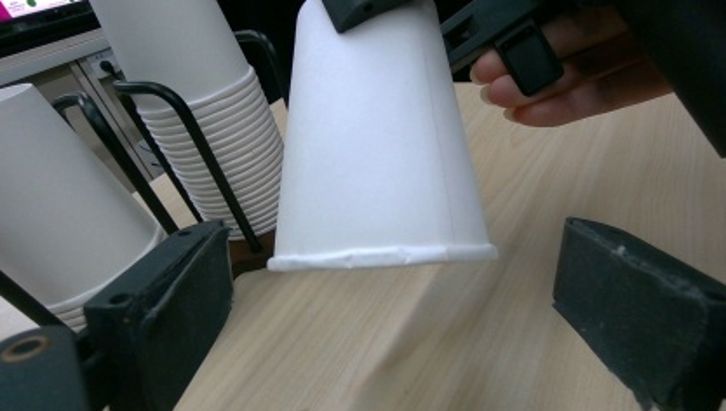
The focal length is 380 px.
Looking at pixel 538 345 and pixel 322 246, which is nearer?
pixel 322 246

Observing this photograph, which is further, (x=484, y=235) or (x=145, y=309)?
(x=484, y=235)

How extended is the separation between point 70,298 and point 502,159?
0.29 meters

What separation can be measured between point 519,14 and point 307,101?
101mm

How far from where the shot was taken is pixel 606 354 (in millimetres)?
77

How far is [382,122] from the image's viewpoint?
109mm

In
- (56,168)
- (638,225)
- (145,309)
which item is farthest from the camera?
(638,225)

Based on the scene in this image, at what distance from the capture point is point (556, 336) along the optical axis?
17.1 cm

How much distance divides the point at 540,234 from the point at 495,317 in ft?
0.22

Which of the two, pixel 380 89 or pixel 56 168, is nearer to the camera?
pixel 380 89

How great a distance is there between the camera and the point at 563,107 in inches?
6.50

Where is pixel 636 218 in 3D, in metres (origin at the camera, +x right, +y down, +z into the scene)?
(0.159, 0.008, 0.217)

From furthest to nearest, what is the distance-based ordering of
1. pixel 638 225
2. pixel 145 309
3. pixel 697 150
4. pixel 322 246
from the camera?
1. pixel 697 150
2. pixel 638 225
3. pixel 322 246
4. pixel 145 309

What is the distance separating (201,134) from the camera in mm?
202

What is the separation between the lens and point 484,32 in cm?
16.2

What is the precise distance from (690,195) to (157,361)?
0.28 metres

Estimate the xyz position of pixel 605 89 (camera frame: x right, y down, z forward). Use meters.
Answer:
(0.104, -0.050, 0.161)

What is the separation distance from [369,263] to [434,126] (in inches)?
1.77

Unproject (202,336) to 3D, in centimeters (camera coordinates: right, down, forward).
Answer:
(-3.3, 2.7, 7.8)

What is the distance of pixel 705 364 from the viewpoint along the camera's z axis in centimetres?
5.8

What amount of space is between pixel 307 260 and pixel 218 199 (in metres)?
0.16

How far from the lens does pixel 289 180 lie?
117 mm

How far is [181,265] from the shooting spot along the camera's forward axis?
7.3cm
